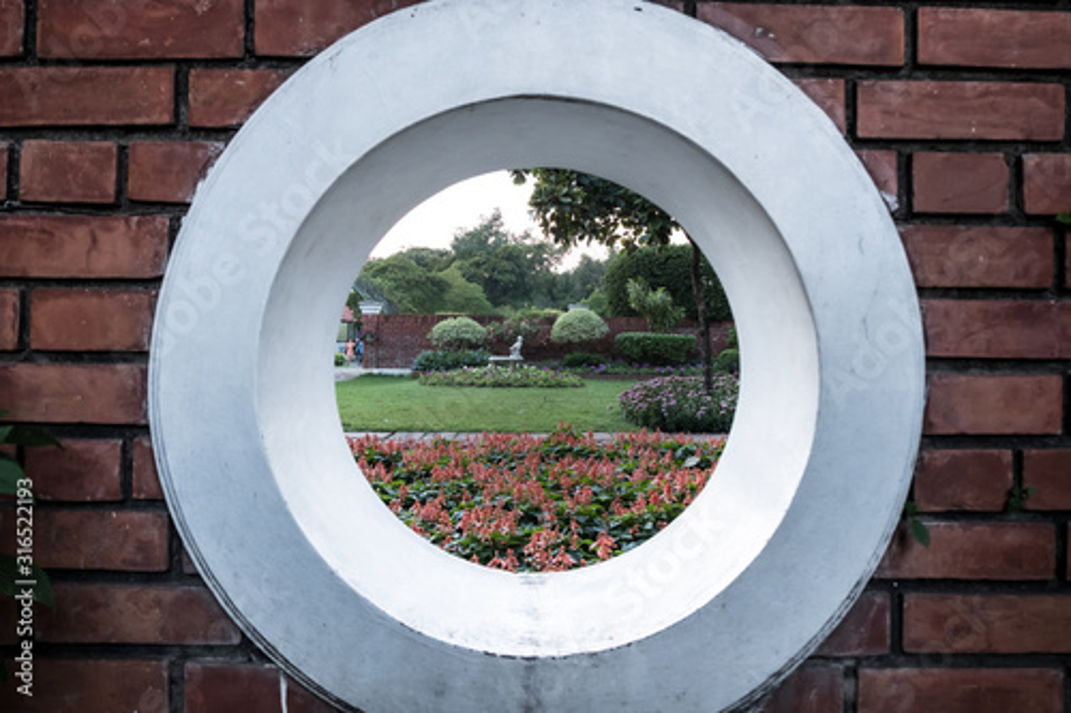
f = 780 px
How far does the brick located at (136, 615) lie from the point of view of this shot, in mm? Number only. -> 794
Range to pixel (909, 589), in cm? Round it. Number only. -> 80
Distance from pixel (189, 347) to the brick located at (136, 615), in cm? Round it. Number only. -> 28
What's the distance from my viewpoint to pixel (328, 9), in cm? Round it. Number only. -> 79
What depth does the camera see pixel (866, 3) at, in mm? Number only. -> 794
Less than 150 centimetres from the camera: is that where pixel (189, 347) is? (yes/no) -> Yes
